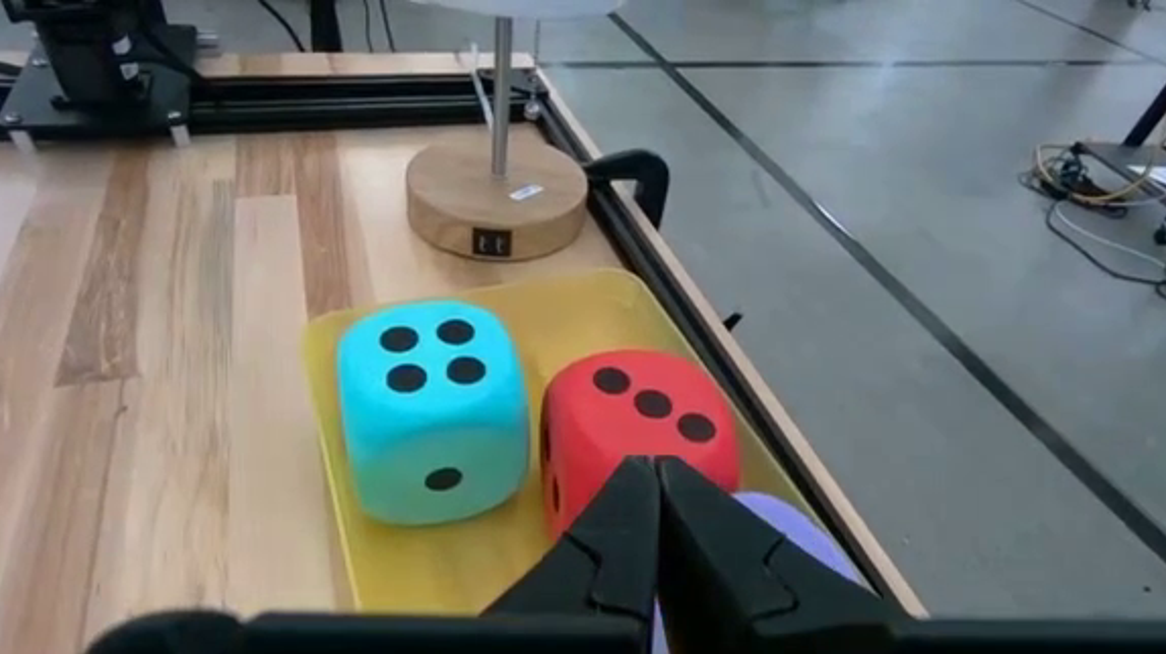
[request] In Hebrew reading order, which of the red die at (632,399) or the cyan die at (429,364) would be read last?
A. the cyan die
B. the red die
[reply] A
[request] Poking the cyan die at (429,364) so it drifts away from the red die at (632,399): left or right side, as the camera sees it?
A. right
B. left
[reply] A
